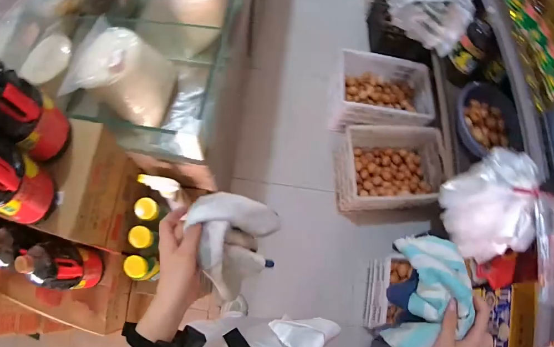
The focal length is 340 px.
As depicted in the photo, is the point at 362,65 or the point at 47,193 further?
the point at 362,65

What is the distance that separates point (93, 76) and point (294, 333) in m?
0.653

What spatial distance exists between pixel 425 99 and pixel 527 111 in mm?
922

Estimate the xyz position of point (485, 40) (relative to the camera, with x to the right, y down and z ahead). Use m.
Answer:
(0.769, -0.457, 1.005)

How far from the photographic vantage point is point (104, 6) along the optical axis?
28.94 inches

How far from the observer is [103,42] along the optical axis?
2.206ft

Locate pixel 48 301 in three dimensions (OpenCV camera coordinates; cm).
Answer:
(-61.6, 37.3, 73.7)

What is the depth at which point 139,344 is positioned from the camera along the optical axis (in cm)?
35.8

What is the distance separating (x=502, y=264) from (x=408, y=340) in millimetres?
617

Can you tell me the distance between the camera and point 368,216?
4.742 ft

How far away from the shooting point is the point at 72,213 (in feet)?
1.814

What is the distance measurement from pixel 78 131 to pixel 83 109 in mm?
270

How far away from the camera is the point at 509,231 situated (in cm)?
66.3

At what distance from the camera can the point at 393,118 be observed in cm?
150.0

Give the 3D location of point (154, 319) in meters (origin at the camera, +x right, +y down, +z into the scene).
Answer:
(-0.143, 0.179, 0.366)

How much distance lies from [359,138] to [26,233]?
54.38 inches

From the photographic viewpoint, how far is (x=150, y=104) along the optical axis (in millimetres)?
742

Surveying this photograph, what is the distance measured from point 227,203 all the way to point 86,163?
0.329 meters

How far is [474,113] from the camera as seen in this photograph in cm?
109.8
